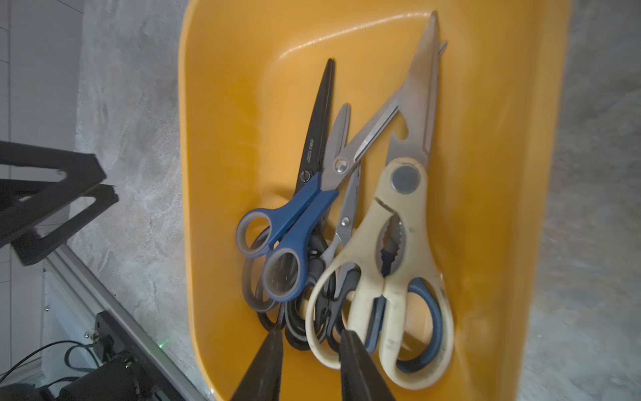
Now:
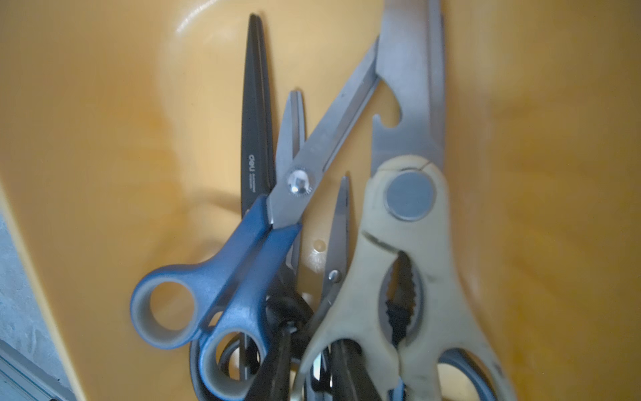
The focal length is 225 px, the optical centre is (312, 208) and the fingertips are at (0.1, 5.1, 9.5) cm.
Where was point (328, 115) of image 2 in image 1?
[364, 129]
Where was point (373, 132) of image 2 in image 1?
[390, 141]
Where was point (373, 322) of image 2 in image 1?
[372, 253]
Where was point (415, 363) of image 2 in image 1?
[393, 283]
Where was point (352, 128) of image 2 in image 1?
[377, 137]
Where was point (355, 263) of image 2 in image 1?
[367, 215]
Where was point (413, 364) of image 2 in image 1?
[391, 284]
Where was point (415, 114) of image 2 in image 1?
[415, 135]
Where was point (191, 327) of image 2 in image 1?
[265, 245]
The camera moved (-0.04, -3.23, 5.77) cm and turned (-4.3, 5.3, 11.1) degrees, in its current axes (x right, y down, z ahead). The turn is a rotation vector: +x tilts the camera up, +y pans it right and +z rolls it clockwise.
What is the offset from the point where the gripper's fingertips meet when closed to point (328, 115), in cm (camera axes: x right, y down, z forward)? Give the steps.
Same point in image 1: (364, 129)
Lens distortion: small, but non-square pixels can throw off triangulation
Estimated depth ~ 8.7 cm
Right of the camera ~ 0.6 cm
Down from the camera ~ -3.3 cm
Offset = (right, down, depth) - fingertips = (0.6, -3.3, 8.7) - (0.1, 5.1, 9.5) = (0.5, -8.4, -0.8) cm
Between the fingers? no
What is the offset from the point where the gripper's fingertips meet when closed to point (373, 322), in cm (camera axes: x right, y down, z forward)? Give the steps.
Same point in image 1: (372, 253)
Lens distortion: small
With the camera's turn undone = (372, 253) rotated by (4.3, -5.3, -11.1) degrees = (355, 225)
Parallax in y = 225 - 322 = -97 px
Pixels from centre = 225 - 208 = 17 px
Depth = (focal length * move down - pixels from centre * move ahead) / parallax = (225 * (-3.23) - 17 * 5.77) / (-97) = (-726.75 - 98.09) / (-97) = -824.84 / (-97) = 8.5 cm
Right of the camera ~ 2.3 cm
Down from the camera ~ 4.0 cm
Offset = (right, down, depth) - fingertips = (2.3, 4.0, 8.5) - (0.1, 5.1, 9.5) = (2.2, -1.1, -1.0) cm
Between the fingers? maybe
